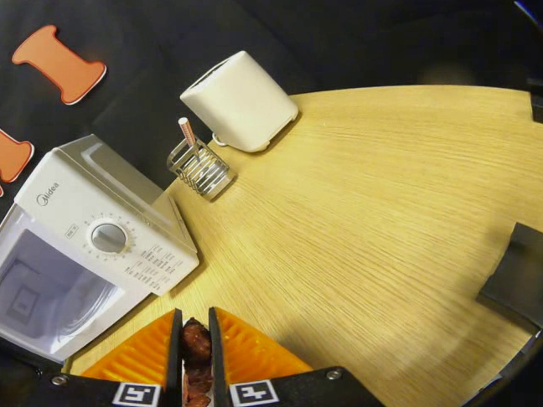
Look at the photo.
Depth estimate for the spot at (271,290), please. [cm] Around 23.5 cm
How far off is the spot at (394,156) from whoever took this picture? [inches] Around 9.7 in
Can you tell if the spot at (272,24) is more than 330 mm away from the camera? Yes
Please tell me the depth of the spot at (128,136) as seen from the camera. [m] Around 0.609 m
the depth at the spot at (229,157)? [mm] Around 522 mm
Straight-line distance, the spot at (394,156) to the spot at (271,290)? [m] Around 0.185 m
